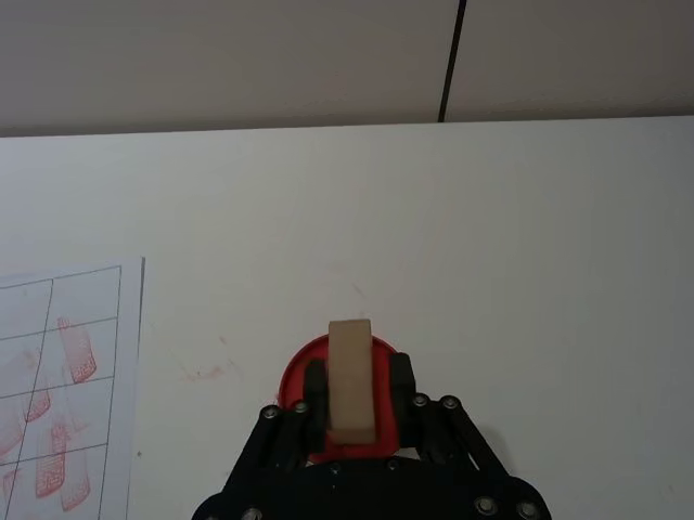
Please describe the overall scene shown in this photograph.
A black gripper reaches in from the bottom of the view over a white surface, with a light wooden block between its fingers and a round red object beneath the block. To the left lies a sheet of white paper with a drawn grid and red marks. A plain, pale vertical surface with a dark seam stands behind the work surface.
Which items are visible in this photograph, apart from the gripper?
Wooden block, round red object, gridded paper with red marks, white surface.
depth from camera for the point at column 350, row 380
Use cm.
The image puts the point at column 350, row 380 at a depth of 16.6 cm.
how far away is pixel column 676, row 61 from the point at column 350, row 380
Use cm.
Pixel column 676, row 61 lies at a distance from the point at column 350, row 380 of about 28.7 cm.
